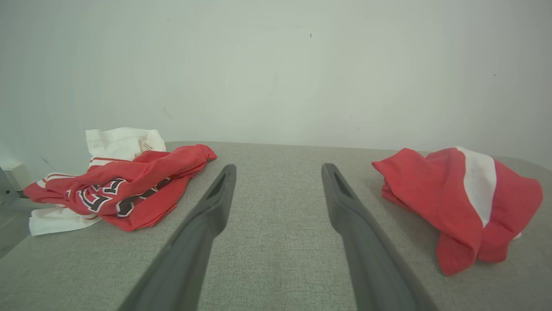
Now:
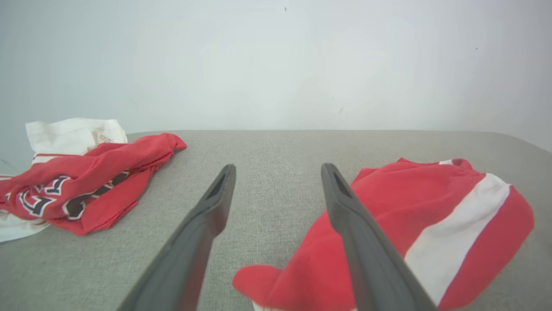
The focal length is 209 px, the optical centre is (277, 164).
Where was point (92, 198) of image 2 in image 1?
[140, 199]
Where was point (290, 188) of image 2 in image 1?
[311, 201]
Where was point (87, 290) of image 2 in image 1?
[135, 278]
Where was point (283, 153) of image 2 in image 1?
[305, 168]
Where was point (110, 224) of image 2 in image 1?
[153, 223]
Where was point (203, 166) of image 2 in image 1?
hidden
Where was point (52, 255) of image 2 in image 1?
[103, 246]
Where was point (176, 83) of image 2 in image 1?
[206, 98]
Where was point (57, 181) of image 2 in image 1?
[114, 182]
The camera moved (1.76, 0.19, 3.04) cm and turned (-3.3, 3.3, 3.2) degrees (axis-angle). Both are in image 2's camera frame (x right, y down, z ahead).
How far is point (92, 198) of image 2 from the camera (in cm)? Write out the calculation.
Match in image 1: (140, 199)
Lens distortion: too large to triangulate
Estimated depth ≈ 22.3 cm
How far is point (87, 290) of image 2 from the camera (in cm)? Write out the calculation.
Match in image 1: (135, 278)
Lens distortion: too large to triangulate
Estimated depth ≈ 17.3 cm
